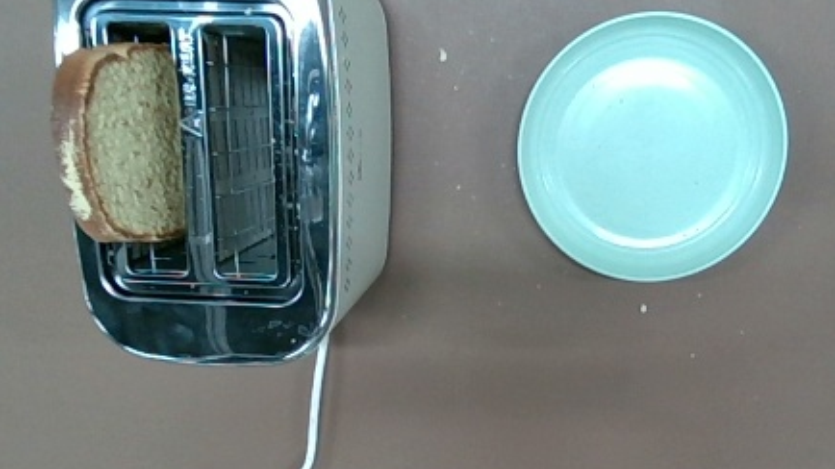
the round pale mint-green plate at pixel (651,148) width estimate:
8 inches
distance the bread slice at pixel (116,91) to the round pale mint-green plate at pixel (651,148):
14 inches
